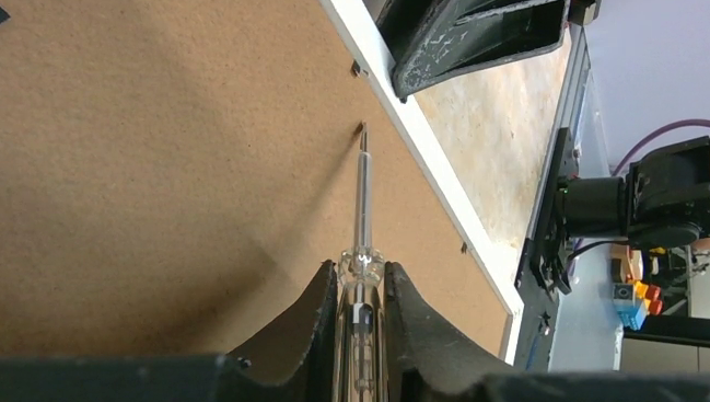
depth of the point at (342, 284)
14cm.
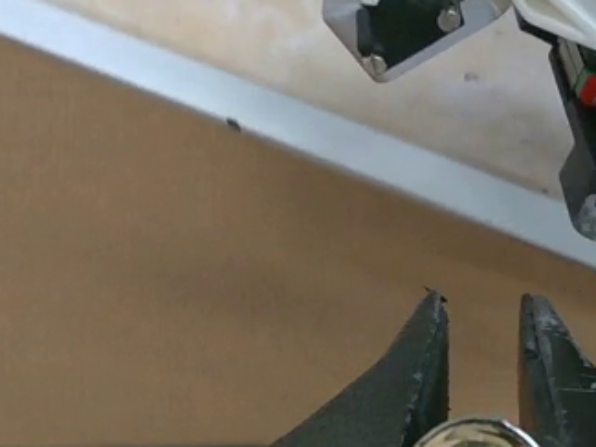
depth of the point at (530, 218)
29cm.
